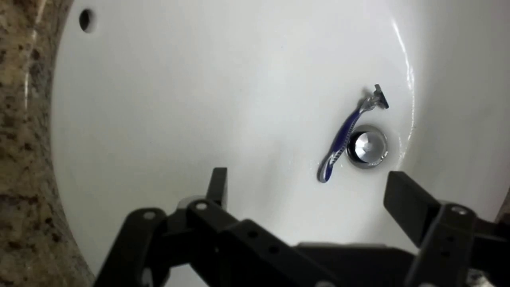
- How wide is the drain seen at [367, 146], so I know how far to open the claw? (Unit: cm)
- About 4.9 cm
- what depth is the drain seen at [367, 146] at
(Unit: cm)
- About 34.2 cm
